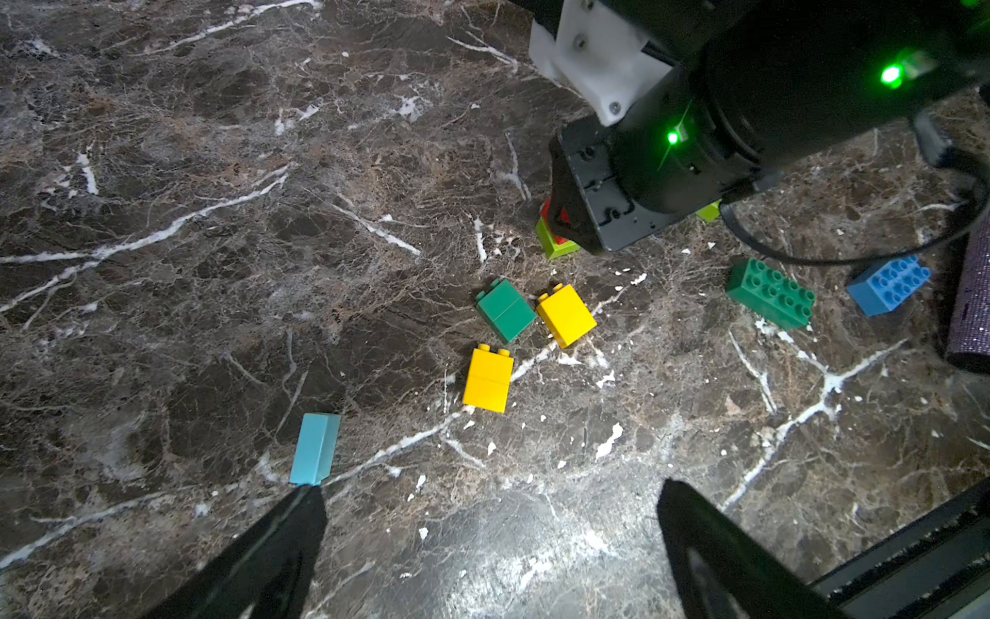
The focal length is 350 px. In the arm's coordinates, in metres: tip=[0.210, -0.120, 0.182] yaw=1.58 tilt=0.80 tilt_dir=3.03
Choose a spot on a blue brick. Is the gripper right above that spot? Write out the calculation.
Blue brick: pixel (892, 280)
Spot straight below the gripper: (457, 450)
Error right in the picture ≈ 0.398 m
Error up in the picture ≈ 0.134 m
Picture right, in the arm's axes = (cos(yaw), sin(yaw)) = (cos(1.58), sin(1.58)) = (-0.009, 1.000)
Picture up, in the arm's axes = (-sin(yaw), cos(yaw)) = (-1.000, -0.009)
Move = error right × picture right + error up × picture up = 0.398 × (-0.009, 1.000) + 0.134 × (-1.000, -0.009) = (-0.138, 0.397) m
Target = tip + move = (0.210, -0.120) + (-0.138, 0.397) = (0.072, 0.277) m
Distance to move = √((-0.138)² + 0.397²) = 0.420 m
Lined up (within 0.02 m)? 0.420 ≥ 0.02, so no
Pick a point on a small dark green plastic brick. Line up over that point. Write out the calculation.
Small dark green plastic brick: pixel (761, 287)
Spot straight below the gripper: (457, 450)
Error right in the picture ≈ 0.263 m
Error up in the picture ≈ 0.124 m
Picture right, in the arm's axes = (cos(yaw), sin(yaw)) = (cos(1.58), sin(1.58)) = (-0.009, 1.000)
Picture up, in the arm's axes = (-sin(yaw), cos(yaw)) = (-1.000, -0.009)
Move = error right × picture right + error up × picture up = 0.263 × (-0.009, 1.000) + 0.124 × (-1.000, -0.009) = (-0.126, 0.262) m
Target = tip + move = (0.210, -0.120) + (-0.126, 0.262) = (0.084, 0.142) m
Distance to move = √((-0.126)² + 0.262²) = 0.291 m
Lined up already (within 0.02 m)? 0.291 ≥ 0.02, so no
